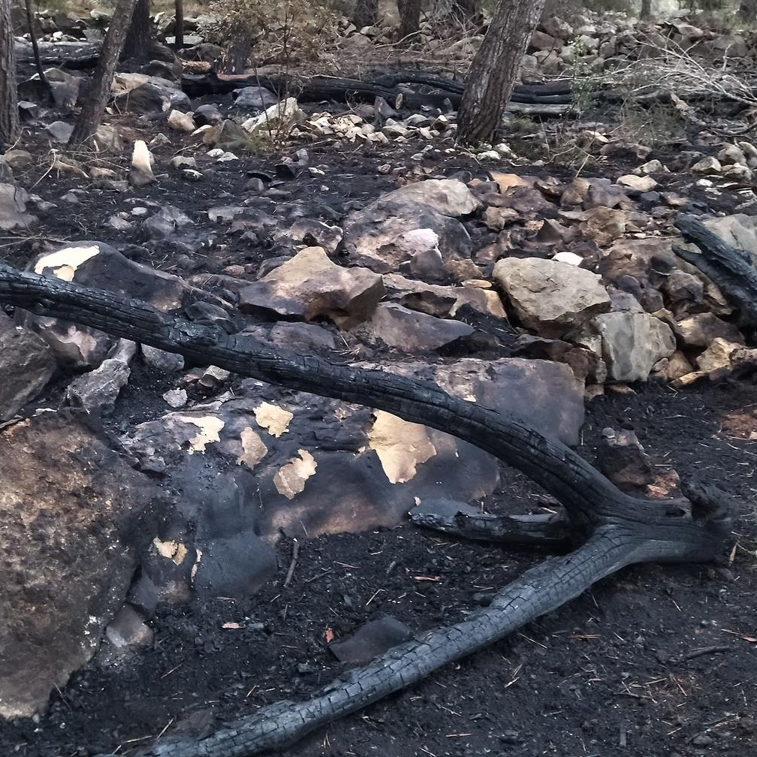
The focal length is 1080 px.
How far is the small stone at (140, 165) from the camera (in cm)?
713.7
